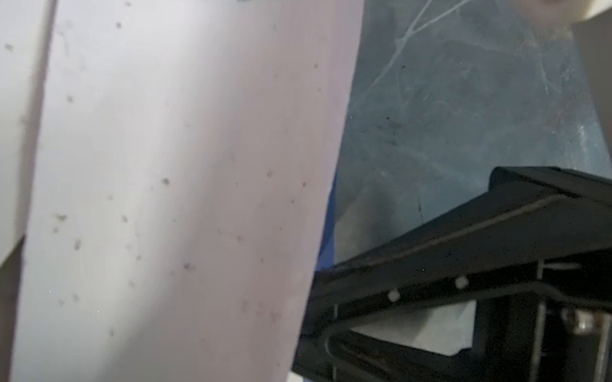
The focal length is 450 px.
Pixel [570, 314] appears at a camera distance of 10.7 cm.
Looking at pixel [92, 102] and pixel [440, 42], the camera sits closer to pixel [92, 102].
The camera is separated from pixel [48, 152] by 8.5 cm.
The estimated depth of pixel [79, 203] from the camera is 8.8 cm.
The depth of pixel [26, 165] is 8.3 cm.
A string stretched from pixel [570, 314] to pixel [79, 203] would measure 11.1 cm.
